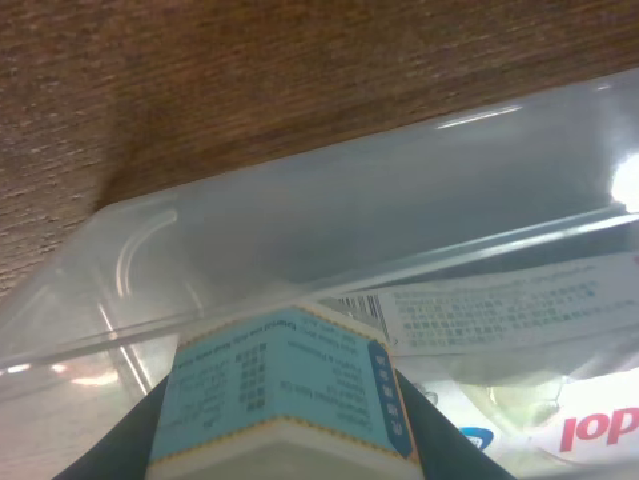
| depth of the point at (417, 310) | 0.117 meters. |
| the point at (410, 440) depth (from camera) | 0.069 meters. |
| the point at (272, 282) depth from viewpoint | 0.123 meters. |
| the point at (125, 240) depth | 0.112 meters. |
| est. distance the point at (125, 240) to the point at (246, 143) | 0.042 meters. |
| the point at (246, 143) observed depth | 0.106 meters. |
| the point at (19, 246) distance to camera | 0.110 meters. |
